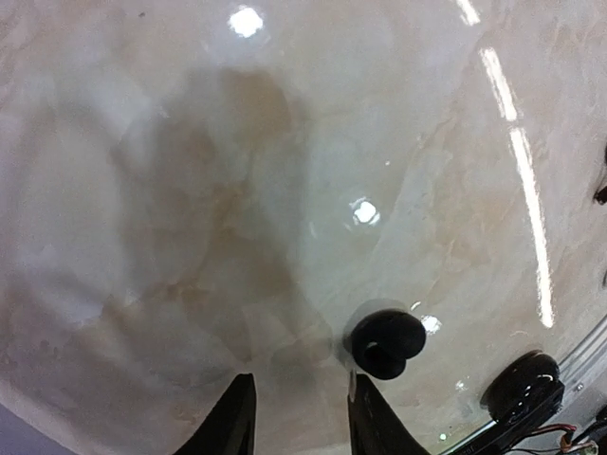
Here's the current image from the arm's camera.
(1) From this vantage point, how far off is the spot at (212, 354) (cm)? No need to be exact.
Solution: 10
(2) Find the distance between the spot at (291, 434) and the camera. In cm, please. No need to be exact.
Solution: 12
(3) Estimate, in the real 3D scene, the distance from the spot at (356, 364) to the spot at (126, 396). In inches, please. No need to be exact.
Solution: 3
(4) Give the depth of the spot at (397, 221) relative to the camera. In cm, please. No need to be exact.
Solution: 9
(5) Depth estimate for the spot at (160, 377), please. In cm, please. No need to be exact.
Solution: 10
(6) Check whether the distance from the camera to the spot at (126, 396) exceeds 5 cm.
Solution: Yes
